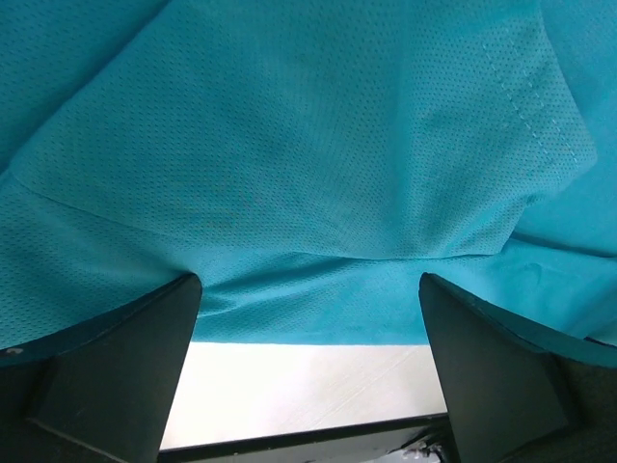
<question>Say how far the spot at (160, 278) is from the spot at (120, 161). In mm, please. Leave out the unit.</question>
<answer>47</answer>
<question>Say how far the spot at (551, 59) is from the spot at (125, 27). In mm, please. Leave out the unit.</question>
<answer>137</answer>
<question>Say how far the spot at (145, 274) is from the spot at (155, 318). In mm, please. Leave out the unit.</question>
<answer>29</answer>
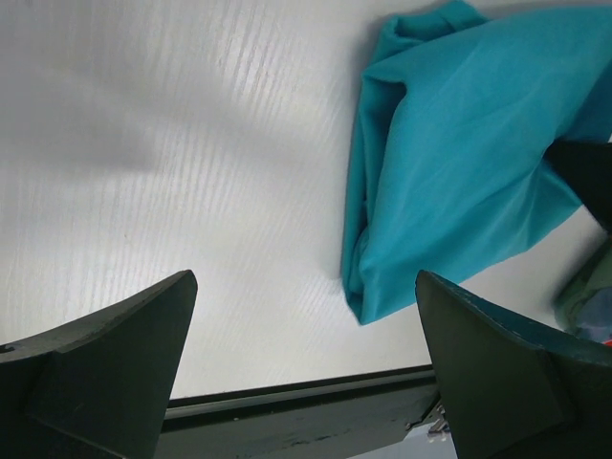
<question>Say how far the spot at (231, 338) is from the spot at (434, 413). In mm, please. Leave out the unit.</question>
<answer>407</answer>
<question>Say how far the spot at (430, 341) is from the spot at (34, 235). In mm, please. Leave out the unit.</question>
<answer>175</answer>
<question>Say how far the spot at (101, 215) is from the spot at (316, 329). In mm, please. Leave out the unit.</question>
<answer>186</answer>
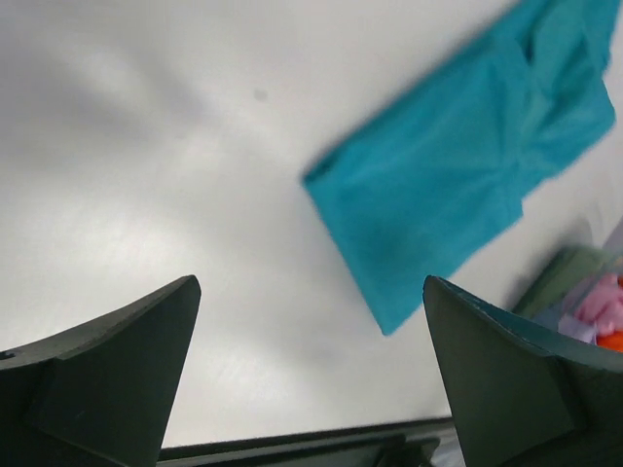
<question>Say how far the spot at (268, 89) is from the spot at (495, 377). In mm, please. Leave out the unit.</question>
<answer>184</answer>
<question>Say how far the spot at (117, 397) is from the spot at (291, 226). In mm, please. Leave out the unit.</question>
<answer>190</answer>
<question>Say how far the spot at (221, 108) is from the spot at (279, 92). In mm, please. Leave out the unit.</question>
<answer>36</answer>
